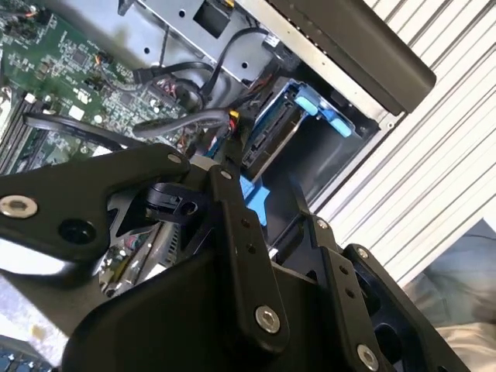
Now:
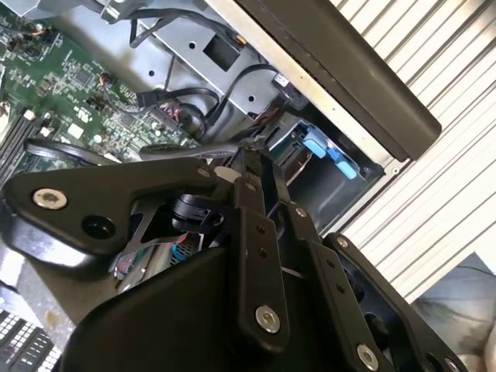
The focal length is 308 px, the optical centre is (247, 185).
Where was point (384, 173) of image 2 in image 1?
[379, 129]
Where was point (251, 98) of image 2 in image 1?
[244, 65]
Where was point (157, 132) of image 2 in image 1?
[156, 110]
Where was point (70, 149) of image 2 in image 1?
[68, 122]
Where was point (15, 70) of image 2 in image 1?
[13, 54]
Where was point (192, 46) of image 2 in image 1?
[182, 14]
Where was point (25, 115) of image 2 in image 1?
[26, 99]
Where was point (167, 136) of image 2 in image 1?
[165, 112]
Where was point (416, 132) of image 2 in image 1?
[410, 83]
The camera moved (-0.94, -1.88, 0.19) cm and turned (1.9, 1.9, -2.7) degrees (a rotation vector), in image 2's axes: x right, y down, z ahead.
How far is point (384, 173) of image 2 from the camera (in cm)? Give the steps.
In image 1: (379, 129)
Lens distortion: small
Corrected for the turn = (379, 129) rotated by (-1.9, -1.9, 2.7) degrees = (369, 146)
Shift in y = 146 - 173 = -27 px
Pixels from centre = 146 - 185 = -39 px
Depth = (focal length · move down - pixels from centre · move ahead) / shift = (308 · (-1.88) - (-39) · 0.19) / (-27) = (-579.04 - (-7.41)) / (-27) = -571.63 / (-27) = 21.2 cm
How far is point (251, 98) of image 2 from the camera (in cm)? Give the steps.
In image 1: (244, 65)
Lens distortion: small
Corrected for the turn = (244, 65) rotated by (-1.9, -1.9, 2.7) degrees = (239, 76)
Shift in y = 76 - 98 = -22 px
Pixels from centre = 76 - 185 = -109 px
Depth = (focal length · move down - pixels from centre · move ahead) / shift = (308 · (-1.88) - (-109) · 0.19) / (-22) = (-579.04 - (-20.71)) / (-22) = -558.33 / (-22) = 25.4 cm
